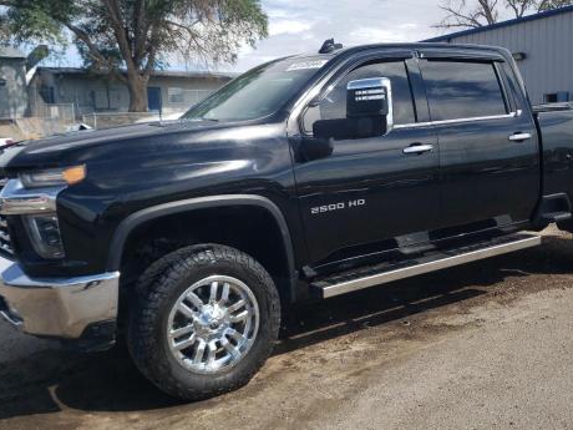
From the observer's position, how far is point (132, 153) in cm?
379

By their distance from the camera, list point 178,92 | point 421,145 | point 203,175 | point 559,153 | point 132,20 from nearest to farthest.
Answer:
point 203,175 < point 421,145 < point 559,153 < point 132,20 < point 178,92

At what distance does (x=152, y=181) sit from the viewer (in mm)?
3784

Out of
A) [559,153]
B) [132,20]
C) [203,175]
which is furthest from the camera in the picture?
[132,20]

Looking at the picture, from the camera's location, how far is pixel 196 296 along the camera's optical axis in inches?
156

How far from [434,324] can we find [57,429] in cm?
267

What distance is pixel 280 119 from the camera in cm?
431

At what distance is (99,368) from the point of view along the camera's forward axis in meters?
4.74

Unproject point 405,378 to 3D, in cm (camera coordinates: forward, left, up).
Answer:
(414, -71, -98)

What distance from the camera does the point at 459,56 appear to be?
5360mm

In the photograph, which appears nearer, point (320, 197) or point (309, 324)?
point (320, 197)

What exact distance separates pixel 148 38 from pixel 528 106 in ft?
107

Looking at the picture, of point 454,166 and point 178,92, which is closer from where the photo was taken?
point 454,166

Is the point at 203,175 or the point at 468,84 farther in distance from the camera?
the point at 468,84

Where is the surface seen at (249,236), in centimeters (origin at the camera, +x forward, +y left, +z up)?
(439, 23, -13)

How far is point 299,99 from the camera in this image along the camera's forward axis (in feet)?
14.5

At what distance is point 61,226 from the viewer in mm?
3640

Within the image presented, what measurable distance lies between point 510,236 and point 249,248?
7.63ft

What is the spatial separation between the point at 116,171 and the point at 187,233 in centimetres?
67

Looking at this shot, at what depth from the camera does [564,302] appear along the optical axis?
5475 millimetres

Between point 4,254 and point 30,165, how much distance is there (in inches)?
25.4

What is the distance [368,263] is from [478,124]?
1.46 meters

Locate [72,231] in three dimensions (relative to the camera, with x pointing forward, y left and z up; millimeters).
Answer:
(3640, 1088, -83)
